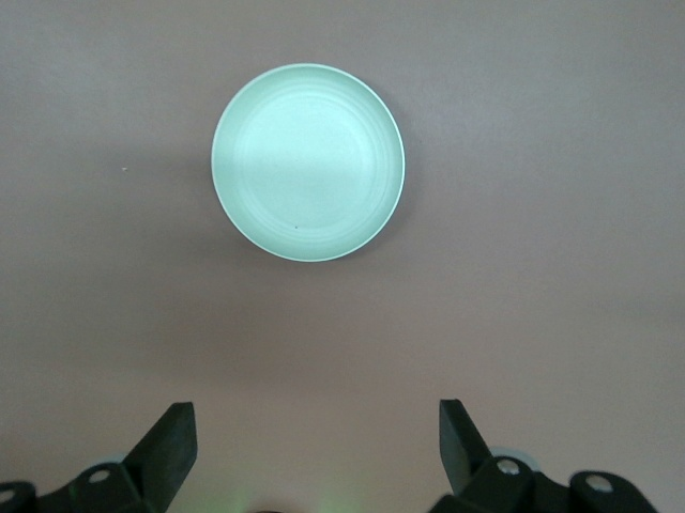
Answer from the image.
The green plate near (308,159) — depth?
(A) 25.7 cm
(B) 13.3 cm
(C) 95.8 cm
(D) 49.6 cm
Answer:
D
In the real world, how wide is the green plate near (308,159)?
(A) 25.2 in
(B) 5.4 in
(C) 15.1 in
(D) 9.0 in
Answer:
D
